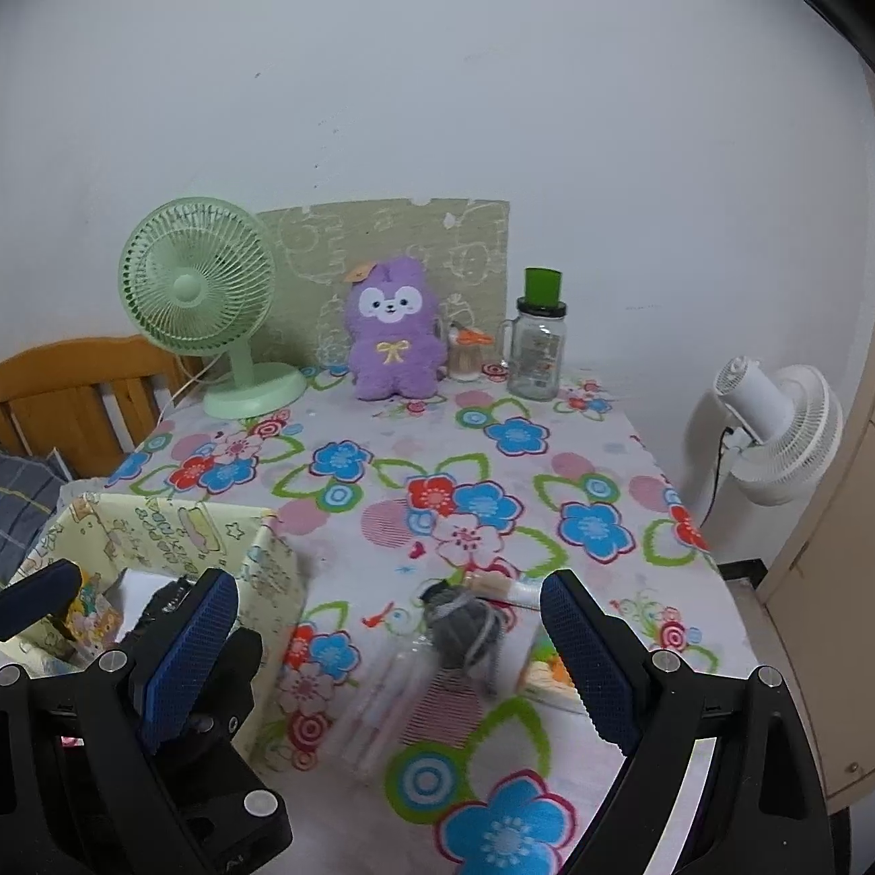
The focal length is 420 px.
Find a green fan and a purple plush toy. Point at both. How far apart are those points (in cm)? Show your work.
Green fan: pixel (198, 265), depth: about 41.9 cm
Purple plush toy: pixel (396, 353), depth: about 56.6 cm
Offset in the image plane: about 25.4 cm
Depth offset = 56.6 - 41.9 = 14.7 cm
Straight-line distance = sqrt(offset in the image plane^2 + depth offset^2) = sqrt(25.4^2 + 14.7^2) = 29.3 cm
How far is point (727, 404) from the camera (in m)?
0.542
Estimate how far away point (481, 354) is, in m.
0.626
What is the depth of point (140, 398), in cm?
75.5
